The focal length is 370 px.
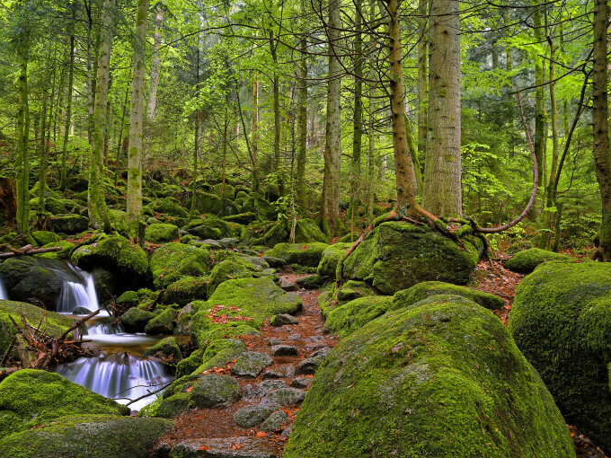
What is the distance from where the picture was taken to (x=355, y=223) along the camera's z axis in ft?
59.6

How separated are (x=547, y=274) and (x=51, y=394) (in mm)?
5131

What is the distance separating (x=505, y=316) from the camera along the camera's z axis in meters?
4.72

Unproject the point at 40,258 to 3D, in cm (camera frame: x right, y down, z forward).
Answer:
(-751, 83, 1031)

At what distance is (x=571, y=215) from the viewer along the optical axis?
1475cm

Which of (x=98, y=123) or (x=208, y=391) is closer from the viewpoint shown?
(x=208, y=391)

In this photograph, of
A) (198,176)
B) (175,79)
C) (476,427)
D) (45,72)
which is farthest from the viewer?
(175,79)

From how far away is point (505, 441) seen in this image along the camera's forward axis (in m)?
1.72

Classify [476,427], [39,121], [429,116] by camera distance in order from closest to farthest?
[476,427], [429,116], [39,121]

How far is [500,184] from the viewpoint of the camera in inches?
517

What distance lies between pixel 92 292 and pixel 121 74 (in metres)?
15.5

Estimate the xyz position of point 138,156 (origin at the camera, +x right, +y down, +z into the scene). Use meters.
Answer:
(-5.57, -2.41, 12.22)

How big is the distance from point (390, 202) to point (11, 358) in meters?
19.5

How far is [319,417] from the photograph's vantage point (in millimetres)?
2186

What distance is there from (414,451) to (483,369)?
2.42 ft

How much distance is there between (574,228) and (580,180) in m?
2.07

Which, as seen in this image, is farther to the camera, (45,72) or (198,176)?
(198,176)

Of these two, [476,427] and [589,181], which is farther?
[589,181]

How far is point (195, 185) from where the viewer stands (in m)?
18.1

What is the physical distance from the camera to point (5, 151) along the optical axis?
20.0 m

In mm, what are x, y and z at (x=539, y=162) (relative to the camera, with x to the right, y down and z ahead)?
(8487, -2430, 13663)

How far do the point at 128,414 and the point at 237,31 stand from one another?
46.7ft

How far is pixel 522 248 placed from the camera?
1185 centimetres
